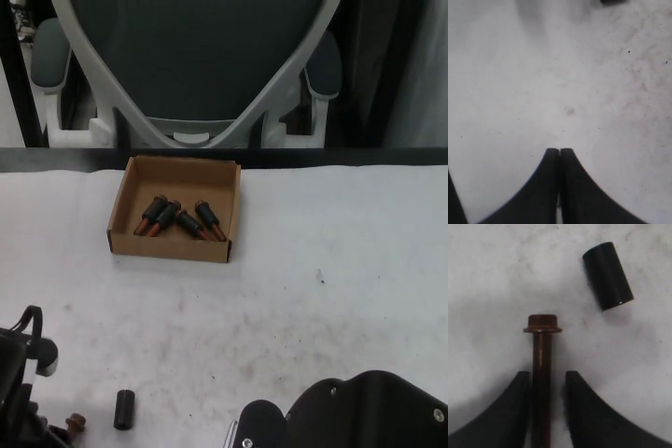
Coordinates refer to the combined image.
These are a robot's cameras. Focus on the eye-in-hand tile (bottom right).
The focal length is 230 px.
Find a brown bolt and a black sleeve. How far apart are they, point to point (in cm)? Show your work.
Brown bolt: at (542, 359), depth ≈ 11.3 cm
Black sleeve: at (608, 276), depth ≈ 11.9 cm
Gap in the image plane ≈ 5.4 cm
Depth gap = 11.9 − 11.3 = 0.6 cm
Total distance = √(gap in the image plane² + depth gap²) = √(5.4² + 0.6²) = 5.4 cm
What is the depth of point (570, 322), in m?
0.130
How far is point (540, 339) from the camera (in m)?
0.113
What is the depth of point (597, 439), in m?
0.063
